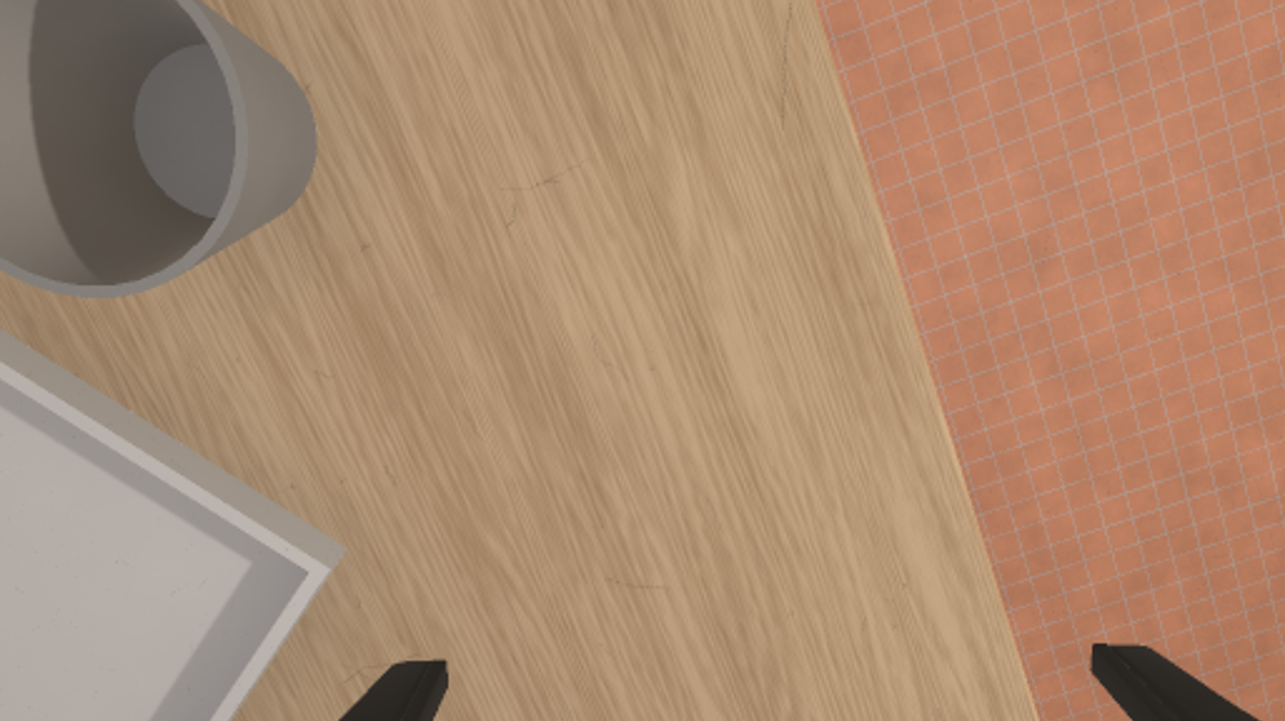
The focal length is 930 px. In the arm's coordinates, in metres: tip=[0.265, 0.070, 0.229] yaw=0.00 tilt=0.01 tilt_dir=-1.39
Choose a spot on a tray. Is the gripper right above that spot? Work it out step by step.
Tray: at (36, 637)
Going straight down, the gripper lands at: (709, 361)
Offset right in the picture ~ -0.247 m
Offset up in the picture ~ -0.094 m
Picture right, in the arm's axes = (cos(yaw), sin(yaw)) = (cos(0.00), sin(0.00)) = (1.000, 0.000)
Picture up, in the arm's axes = (-sin(yaw), cos(yaw)) = (0.000, 1.000)
Move = offset right * picture right + offset up * picture up = -0.247 * (1.000, 0.000) + (-0.094) * (0.000, 1.000) = (-0.247, -0.094) m
Goal = tip + move = (0.265, 0.070) + (-0.247, -0.094) = (0.018, -0.024) m
Distance to move = sqrt((-0.247)**2 + (-0.094)**2) = 0.264 m
Lined up (within 0.02 m)? 0.264 >= 0.02, so no
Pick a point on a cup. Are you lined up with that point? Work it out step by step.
Cup: at (91, 113)
Going straight down, the gripper lands at: (709, 361)
Offset right in the picture ~ -0.181 m
Offset up in the picture ~ 0.085 m
Picture right, in the arm's axes = (cos(yaw), sin(yaw)) = (cos(0.00), sin(0.00)) = (1.000, 0.000)
Picture up, in the arm's axes = (-sin(yaw), cos(yaw)) = (0.000, 1.000)
Move = offset right * picture right + offset up * picture up = -0.181 * (1.000, 0.000) + 0.085 * (0.000, 1.000) = (-0.181, 0.085) m
Goal = tip + move = (0.265, 0.070) + (-0.181, 0.085) = (0.084, 0.155) m
Distance to move = sqrt((-0.181)**2 + 0.085**2) = 0.200 m
Lined up (within 0.02 m)? 0.200 >= 0.02, so no
